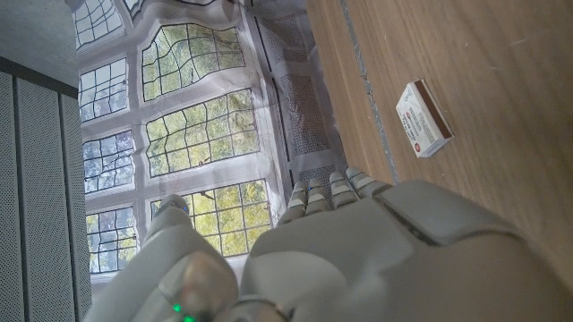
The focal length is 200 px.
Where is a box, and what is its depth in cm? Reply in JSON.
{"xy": [426, 128], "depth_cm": 16.0}
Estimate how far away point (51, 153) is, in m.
1.147
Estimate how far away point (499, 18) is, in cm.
10.3
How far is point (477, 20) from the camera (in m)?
0.114
